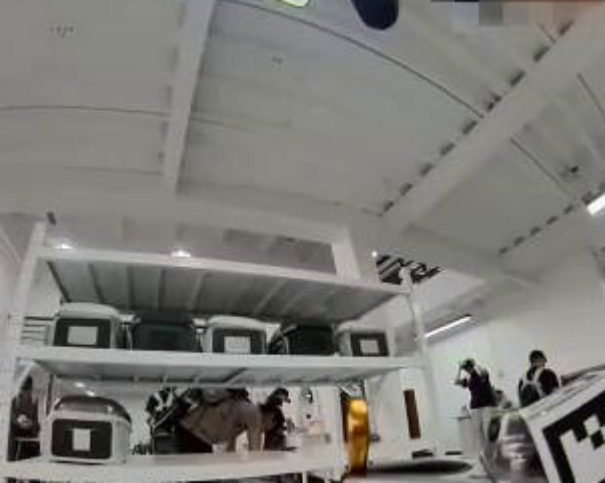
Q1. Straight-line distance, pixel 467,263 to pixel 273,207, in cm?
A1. About 234.4 centimetres, straight-line.

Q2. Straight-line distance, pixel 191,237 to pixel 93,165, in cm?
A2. About 411.3 centimetres, straight-line.

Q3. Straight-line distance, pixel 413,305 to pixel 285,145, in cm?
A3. About 128.2 centimetres, straight-line.

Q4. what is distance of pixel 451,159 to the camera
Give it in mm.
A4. I'd estimate 2325 millimetres.

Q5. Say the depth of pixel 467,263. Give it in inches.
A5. It's roughly 134.5 inches from the lens.

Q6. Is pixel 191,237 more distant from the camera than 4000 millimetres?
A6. Yes.

